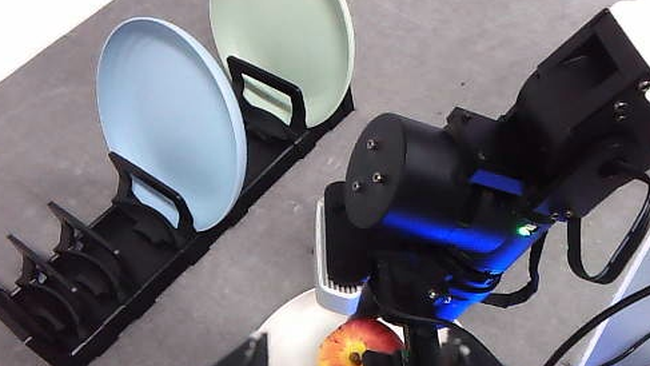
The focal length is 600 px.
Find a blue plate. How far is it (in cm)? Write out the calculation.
Position in the image: (166, 100)
Edges: (102, 49), (244, 177)
Apparent size = √((244 − 102)² + (177 − 49)²) = 191 px
Actual size ≈ 18.1 cm
Distance from the camera = focal length × actual size / apparent size = 600 × 18.1 / 191 = 56.9 cm
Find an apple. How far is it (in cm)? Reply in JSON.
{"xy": [338, 361], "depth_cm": 45.3}
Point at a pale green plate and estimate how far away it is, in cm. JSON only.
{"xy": [279, 11], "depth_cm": 63.5}
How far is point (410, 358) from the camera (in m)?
0.337
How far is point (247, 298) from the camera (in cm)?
56.5
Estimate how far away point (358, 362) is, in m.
0.438
